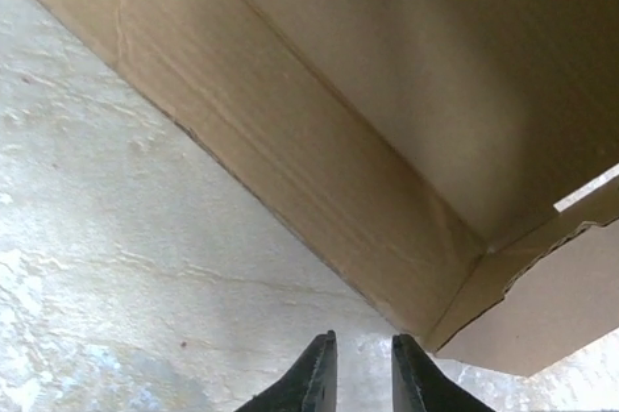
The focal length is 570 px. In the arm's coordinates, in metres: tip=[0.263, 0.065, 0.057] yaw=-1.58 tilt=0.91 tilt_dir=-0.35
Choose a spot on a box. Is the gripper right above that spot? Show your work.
Box: at (426, 63)
Going straight down, the gripper lands at: (303, 351)
Error right in the image ≈ 0.027 m
Error up in the image ≈ 0.090 m
Image right, in the arm's axes = (cos(yaw), sin(yaw)) = (cos(-1.58), sin(-1.58)) = (-0.009, -1.000)
Image up, in the arm's axes = (-sin(yaw), cos(yaw)) = (1.000, -0.009)
Move = error right × image right + error up × image up = 0.027 × (-0.009, -1.000) + 0.090 × (1.000, -0.009) = (0.090, -0.028) m
New position = tip + move = (0.263, 0.065) + (0.090, -0.028) = (0.353, 0.037) m
Distance to move = √(0.090² + (-0.028)²) = 0.094 m
Lined up (within 0.02 m)? 0.094 ≥ 0.02, so no
